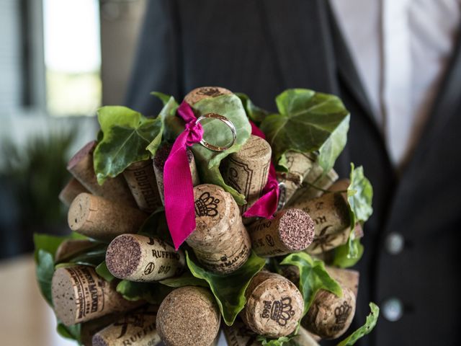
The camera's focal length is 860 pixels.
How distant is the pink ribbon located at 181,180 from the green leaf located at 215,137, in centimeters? 3.1
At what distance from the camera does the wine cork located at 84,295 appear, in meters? 0.445
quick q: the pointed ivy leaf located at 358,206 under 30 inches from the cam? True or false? true
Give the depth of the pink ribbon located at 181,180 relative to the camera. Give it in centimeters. 42.1
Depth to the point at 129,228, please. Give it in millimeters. 463
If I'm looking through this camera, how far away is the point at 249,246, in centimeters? 44.9
